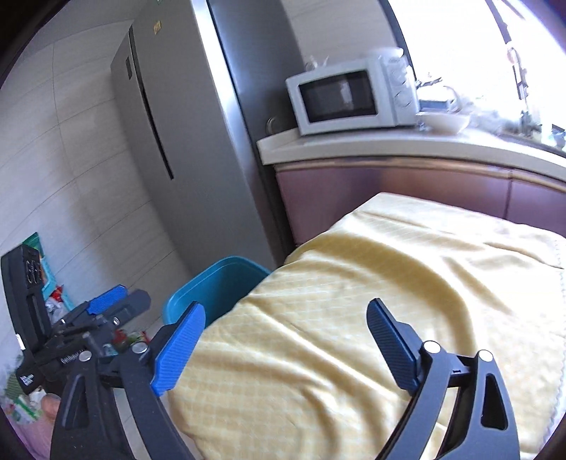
Prompt: Which one is deeper in the image, pixel (179, 78) or the yellow cloth at (389, 283)?
Response: pixel (179, 78)

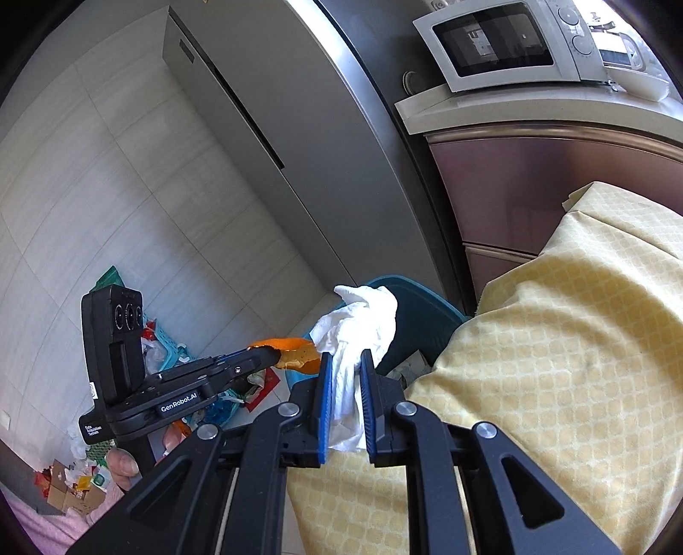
Prompt: Which one is deeper in the image, the yellow tablecloth at (555, 342) or the peel at (295, 354)?
Response: peel

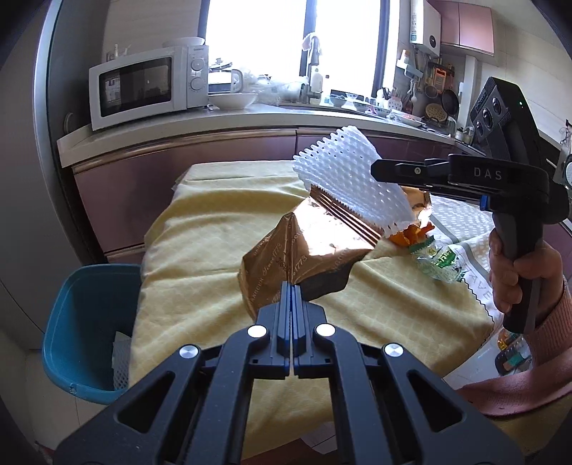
Prompt: Which one is deeper in the image, the yellow tablecloth at (200, 250) or the copper wrapper at (286, 258)?
Response: yellow tablecloth

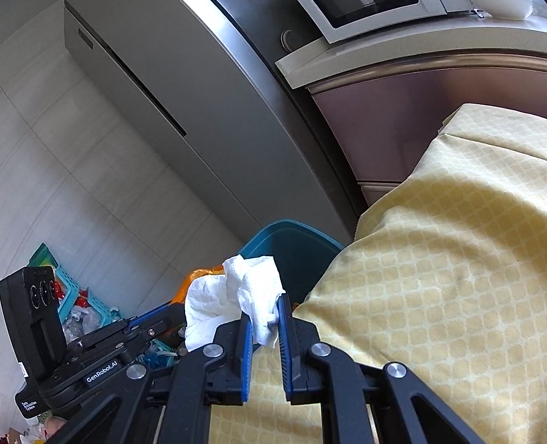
Prompt: Which one is deeper in the image, the bin at (290, 242) or pixel (202, 362)?
Response: bin at (290, 242)

